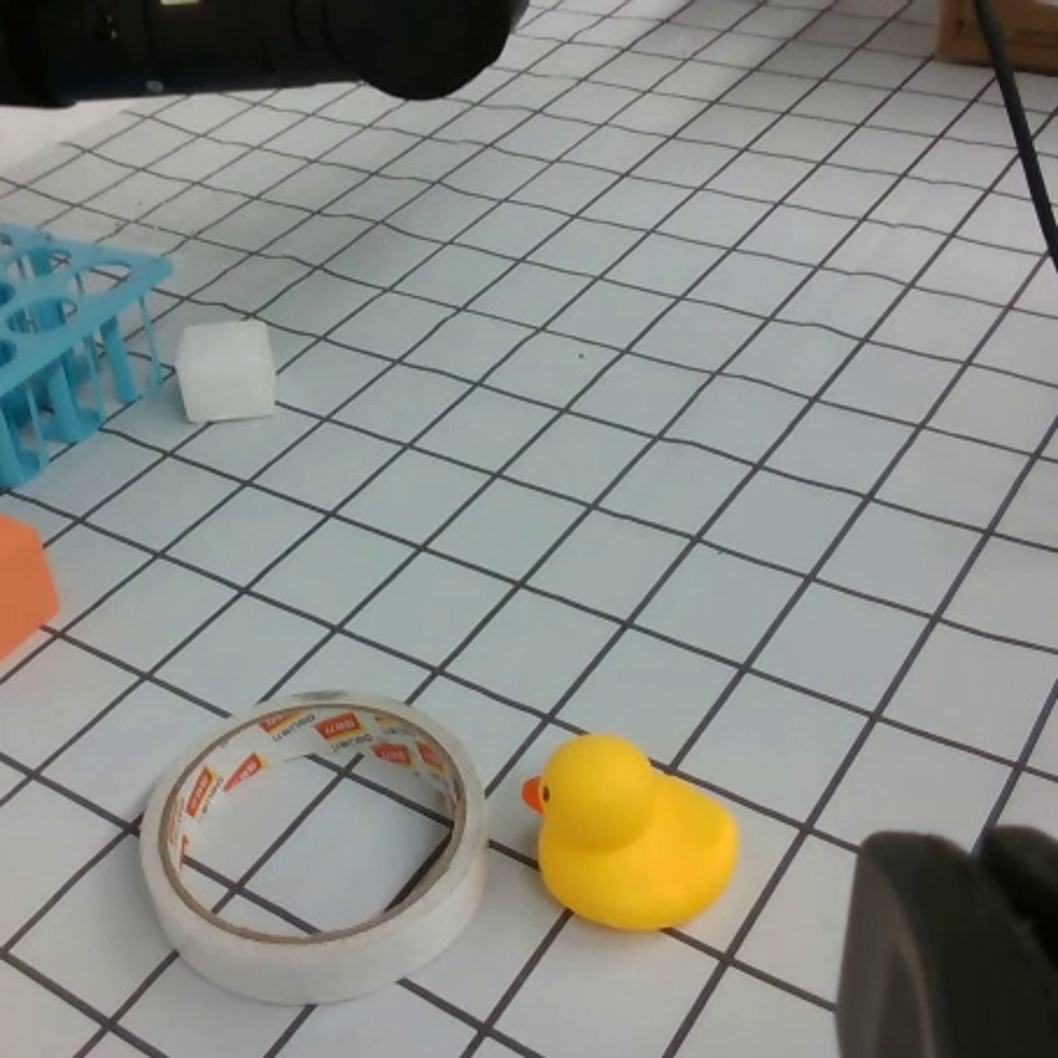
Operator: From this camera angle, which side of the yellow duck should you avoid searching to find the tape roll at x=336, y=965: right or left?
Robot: right
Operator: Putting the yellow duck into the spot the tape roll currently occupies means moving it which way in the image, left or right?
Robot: left
